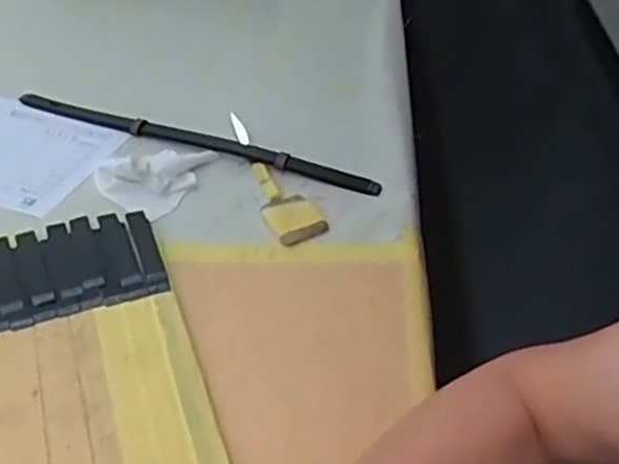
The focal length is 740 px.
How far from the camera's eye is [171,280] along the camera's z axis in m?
0.590

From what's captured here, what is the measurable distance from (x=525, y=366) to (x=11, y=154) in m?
0.540

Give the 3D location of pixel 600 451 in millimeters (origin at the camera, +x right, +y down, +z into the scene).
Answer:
(160, 121, 405)

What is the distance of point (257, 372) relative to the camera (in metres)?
0.532

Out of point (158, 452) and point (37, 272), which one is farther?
point (37, 272)

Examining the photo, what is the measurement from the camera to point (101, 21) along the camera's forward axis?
915mm

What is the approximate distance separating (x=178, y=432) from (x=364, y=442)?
4.77 inches

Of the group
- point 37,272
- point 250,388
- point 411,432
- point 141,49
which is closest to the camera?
point 411,432

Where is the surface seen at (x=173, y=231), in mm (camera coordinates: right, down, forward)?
(-119, 0, 640)

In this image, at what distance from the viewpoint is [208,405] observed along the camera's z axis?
50.7 cm

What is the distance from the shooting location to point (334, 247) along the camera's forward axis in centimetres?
61.9

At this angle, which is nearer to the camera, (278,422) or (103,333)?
(278,422)

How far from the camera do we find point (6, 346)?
53.6 centimetres

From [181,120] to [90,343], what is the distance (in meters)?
0.478

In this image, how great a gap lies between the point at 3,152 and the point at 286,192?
11.48 inches

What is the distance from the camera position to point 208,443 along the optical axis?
0.481m

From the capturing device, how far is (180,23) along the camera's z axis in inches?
33.70

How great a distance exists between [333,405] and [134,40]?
0.591 metres

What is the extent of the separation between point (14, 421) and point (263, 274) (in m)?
0.216

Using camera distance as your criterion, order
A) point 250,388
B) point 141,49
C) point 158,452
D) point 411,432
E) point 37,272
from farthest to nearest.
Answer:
point 141,49 → point 37,272 → point 250,388 → point 158,452 → point 411,432

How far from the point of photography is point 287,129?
2.923 ft

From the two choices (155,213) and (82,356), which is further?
(155,213)

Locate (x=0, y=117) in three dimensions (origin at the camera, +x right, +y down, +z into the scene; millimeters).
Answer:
(-332, -124, 787)
